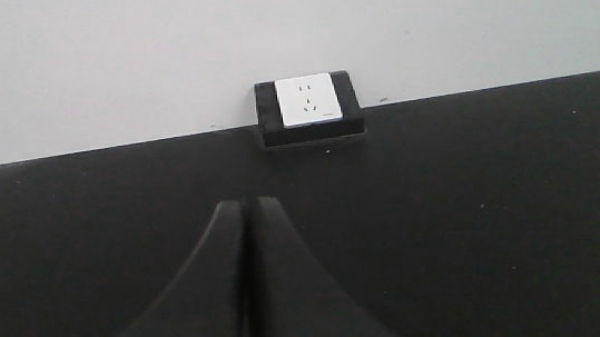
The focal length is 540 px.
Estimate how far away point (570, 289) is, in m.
0.45
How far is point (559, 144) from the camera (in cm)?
67.9
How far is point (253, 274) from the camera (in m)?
0.10
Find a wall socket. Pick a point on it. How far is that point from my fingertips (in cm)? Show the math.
Where the fingertips would meet: at (252, 233), depth ≈ 12.0 cm
Wall socket: at (307, 98), depth ≈ 79.7 cm
Forward = object depth - fingertip depth = 79.7 - 12.0 = 67.7 cm
Right of the fingertips ≈ 8.2 cm
Down from the fingertips ≈ -2.9 cm
Distance = √(forward² + right² + down²) = √(67.7² + 8.2² + (-2.9)²) = 68.3 cm
